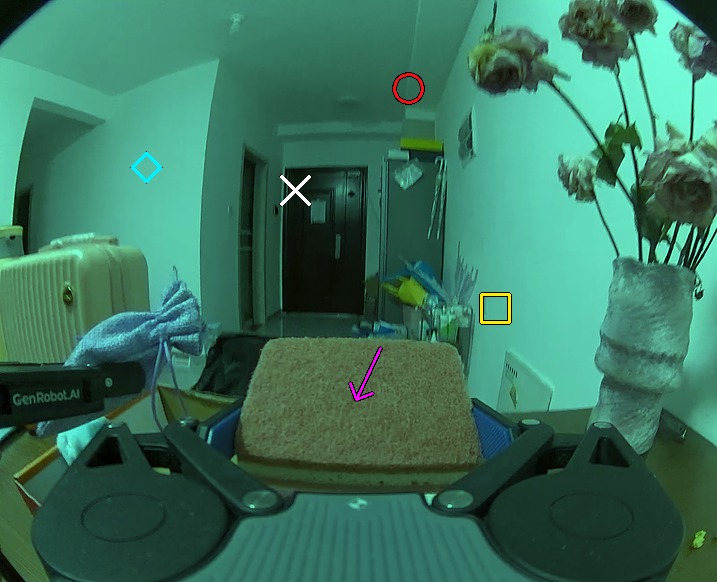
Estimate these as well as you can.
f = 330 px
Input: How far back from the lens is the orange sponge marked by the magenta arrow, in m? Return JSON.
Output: {"result_m": 0.12}
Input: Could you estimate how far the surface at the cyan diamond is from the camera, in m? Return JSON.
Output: {"result_m": 2.27}
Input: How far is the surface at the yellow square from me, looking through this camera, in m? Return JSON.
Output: {"result_m": 1.50}
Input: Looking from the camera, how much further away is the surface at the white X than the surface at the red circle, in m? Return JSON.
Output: {"result_m": 1.81}
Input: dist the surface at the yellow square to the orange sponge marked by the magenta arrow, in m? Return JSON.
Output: {"result_m": 1.52}
